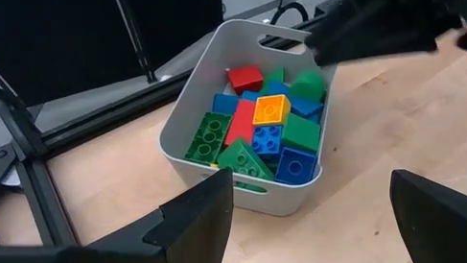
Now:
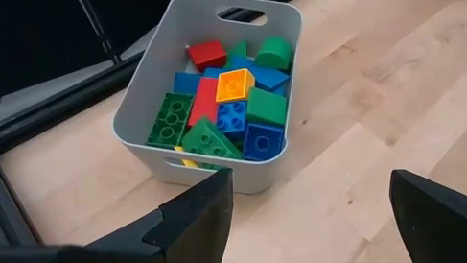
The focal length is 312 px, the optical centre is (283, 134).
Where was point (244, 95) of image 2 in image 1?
[280, 120]
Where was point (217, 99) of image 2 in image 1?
[254, 121]
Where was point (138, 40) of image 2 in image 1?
[173, 58]
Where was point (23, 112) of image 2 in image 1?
[75, 121]
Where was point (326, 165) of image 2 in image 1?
[355, 194]
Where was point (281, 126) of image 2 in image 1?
[314, 152]
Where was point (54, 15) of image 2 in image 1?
[99, 32]
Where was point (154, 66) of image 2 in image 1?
[198, 87]
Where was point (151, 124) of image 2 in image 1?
[190, 140]
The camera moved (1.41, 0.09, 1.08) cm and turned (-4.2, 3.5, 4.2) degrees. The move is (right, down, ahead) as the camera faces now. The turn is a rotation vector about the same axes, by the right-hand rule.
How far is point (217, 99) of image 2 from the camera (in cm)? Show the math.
Same point in image 1: (254, 121)
Lens distortion: small
Corrected for the turn = (254, 121) rotated by (4.2, -3.5, -4.2) degrees = (233, 101)
Parallax in x = 233 - 217 = 16 px
Pixels from centre = 233 - 283 = -50 px
Depth = (focal length * move right - pixels from centre * move ahead) / parallax = (312 * 1.41 - (-50) * 1.08) / 16 = (439.92 - (-54)) / 16 = 493.92 / 16 = 30.9 cm
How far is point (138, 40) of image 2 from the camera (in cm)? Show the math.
Same point in image 1: (173, 58)
Lens distortion: small
Corrected for the turn = (173, 58) rotated by (4.2, -3.5, -4.2) degrees = (142, 41)
Parallax in x = 142 - 138 = 4 px, too small to triangulate
Depth: about 154.8 cm
